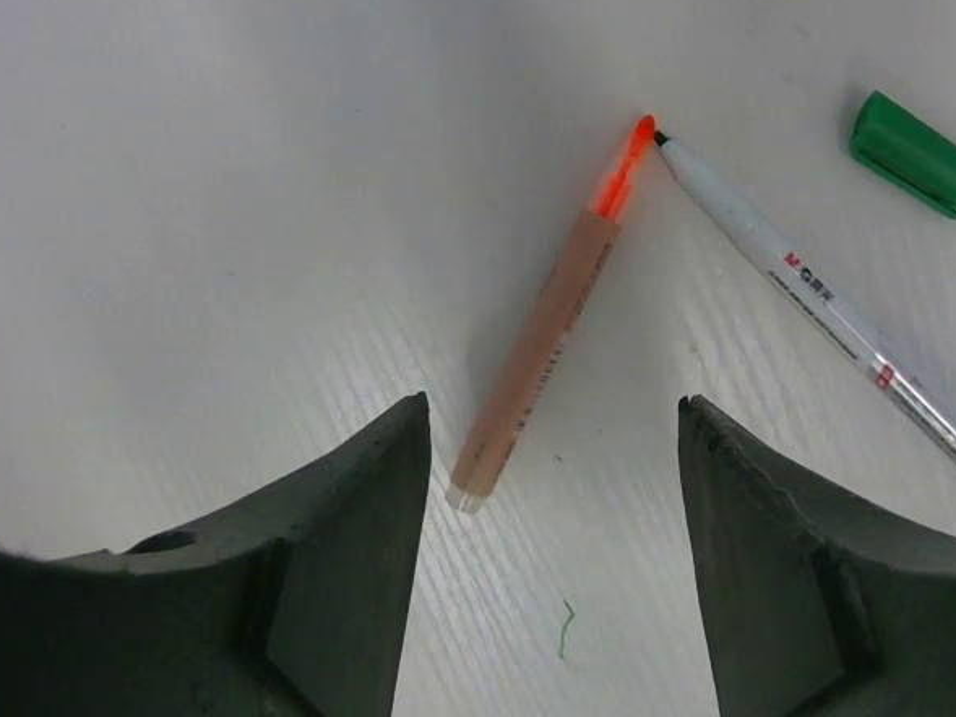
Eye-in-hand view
The green cap at (900, 148) sits toward which compass direction, east or west, if this photo was taken with the camera level and looking north?
Answer: east
To move the view from the green cap at (900, 148) over to the translucent orange pen cap at (617, 185), should the camera pan left or right?
Answer: left
